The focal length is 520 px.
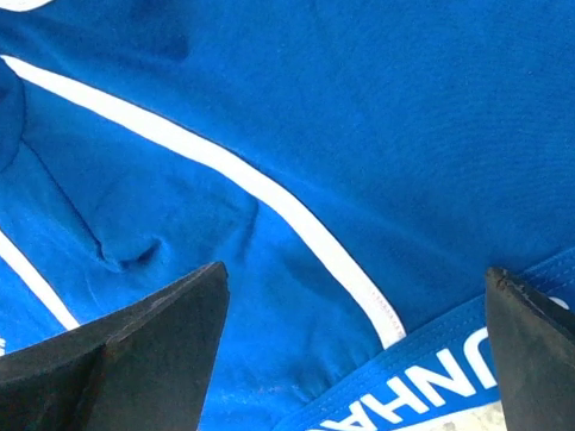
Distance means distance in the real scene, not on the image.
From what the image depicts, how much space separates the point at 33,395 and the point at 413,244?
4.21 inches

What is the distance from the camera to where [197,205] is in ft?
0.575

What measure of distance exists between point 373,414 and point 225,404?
0.061 m

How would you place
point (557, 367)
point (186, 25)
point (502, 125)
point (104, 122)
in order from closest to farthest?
point (557, 367), point (502, 125), point (186, 25), point (104, 122)

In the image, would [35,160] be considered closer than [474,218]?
No

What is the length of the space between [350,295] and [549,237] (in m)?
0.065

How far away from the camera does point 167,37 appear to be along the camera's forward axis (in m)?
0.157

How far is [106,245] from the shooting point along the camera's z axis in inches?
7.51

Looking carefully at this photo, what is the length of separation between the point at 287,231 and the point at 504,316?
0.242 ft

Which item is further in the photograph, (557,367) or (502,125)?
(502,125)

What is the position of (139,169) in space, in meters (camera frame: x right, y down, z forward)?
(-0.047, -0.015, 0.179)

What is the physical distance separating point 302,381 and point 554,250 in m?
0.100

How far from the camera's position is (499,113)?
12.9cm

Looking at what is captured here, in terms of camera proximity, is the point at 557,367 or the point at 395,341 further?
the point at 395,341

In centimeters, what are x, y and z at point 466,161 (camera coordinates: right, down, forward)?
(4.9, -1.5, 13.7)

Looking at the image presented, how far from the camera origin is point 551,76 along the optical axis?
0.392 feet

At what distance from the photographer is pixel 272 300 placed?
0.179 m

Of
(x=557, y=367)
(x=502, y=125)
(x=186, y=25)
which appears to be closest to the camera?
(x=557, y=367)

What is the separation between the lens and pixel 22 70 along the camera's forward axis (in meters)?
0.176

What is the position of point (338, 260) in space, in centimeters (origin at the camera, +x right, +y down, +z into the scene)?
(1.7, 1.4, 16.4)

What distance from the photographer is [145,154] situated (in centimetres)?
17.5

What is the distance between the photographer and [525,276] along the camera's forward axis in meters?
0.139

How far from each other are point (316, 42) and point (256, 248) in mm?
69
